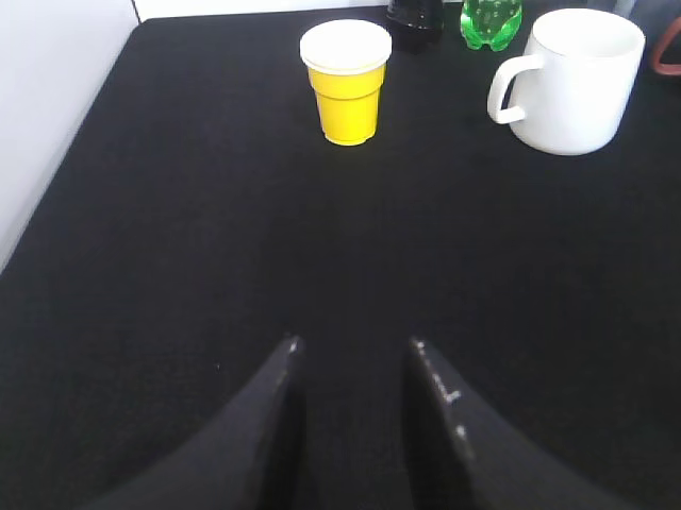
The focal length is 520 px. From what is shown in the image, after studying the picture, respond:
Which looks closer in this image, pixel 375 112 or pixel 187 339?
pixel 187 339

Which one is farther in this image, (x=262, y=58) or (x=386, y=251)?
(x=262, y=58)

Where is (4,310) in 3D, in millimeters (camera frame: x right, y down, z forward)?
(-222, 49, 348)

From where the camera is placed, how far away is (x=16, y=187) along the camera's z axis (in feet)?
1.434

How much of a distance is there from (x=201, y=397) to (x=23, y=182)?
0.901ft

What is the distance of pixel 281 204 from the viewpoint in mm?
409

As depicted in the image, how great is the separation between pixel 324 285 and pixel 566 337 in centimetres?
15.5

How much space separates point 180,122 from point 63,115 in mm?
112

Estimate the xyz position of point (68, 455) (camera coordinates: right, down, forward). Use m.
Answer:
(-0.146, 0.117, 0.283)

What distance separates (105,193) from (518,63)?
340 millimetres

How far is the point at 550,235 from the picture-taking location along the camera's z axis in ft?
1.236

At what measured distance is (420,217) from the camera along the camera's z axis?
394 millimetres

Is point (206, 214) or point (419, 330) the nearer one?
point (419, 330)

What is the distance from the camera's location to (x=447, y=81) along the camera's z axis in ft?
1.721

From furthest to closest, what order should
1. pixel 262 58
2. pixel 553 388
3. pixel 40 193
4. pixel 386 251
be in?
1. pixel 262 58
2. pixel 40 193
3. pixel 386 251
4. pixel 553 388

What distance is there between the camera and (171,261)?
37.2 cm

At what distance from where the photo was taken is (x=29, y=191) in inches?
17.77

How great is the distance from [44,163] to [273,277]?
26.1 cm

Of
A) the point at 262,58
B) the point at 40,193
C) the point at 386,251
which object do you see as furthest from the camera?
the point at 262,58

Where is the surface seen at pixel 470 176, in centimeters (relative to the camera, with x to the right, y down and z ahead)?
(10.5, -4.9, 42.4)

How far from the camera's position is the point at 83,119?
513mm

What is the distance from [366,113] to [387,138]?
3.7cm

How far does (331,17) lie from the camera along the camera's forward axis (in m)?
0.624
